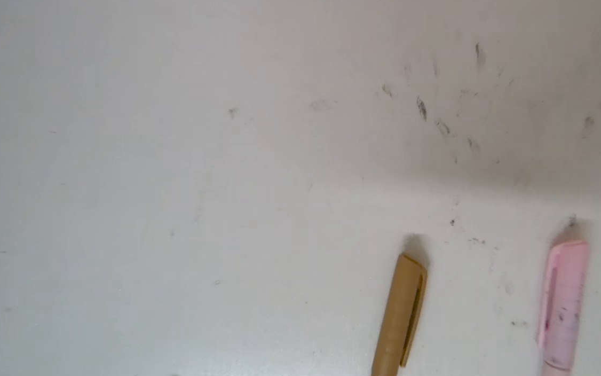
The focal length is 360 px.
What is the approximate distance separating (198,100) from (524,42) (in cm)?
16.7

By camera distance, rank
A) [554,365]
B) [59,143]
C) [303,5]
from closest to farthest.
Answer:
[554,365] → [303,5] → [59,143]

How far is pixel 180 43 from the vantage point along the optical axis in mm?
208

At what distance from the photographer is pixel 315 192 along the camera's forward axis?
18.7 cm

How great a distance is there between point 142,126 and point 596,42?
0.233 meters

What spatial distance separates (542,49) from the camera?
15.7 cm

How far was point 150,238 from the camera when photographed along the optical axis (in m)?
0.211

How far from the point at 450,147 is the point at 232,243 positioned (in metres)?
0.121

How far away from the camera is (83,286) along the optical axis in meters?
0.221

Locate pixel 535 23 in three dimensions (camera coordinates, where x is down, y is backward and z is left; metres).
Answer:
(-0.077, -0.158, -0.115)

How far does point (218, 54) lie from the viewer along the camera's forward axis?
0.664ft

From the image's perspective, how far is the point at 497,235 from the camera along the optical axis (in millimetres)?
161

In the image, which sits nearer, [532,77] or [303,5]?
[532,77]

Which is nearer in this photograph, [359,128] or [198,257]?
[359,128]

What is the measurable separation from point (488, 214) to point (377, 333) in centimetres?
8.0

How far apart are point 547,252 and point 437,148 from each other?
74 millimetres

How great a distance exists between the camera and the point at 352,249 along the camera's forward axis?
18.1 cm

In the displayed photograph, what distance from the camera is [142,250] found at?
21.2 centimetres

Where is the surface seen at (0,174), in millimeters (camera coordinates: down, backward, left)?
(-5, -234, 150)

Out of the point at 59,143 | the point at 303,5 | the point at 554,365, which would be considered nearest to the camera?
the point at 554,365

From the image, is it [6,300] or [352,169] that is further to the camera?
[6,300]

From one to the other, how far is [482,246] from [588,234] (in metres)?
0.053

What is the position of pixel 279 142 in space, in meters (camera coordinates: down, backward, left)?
(-0.021, -0.193, 0.008)
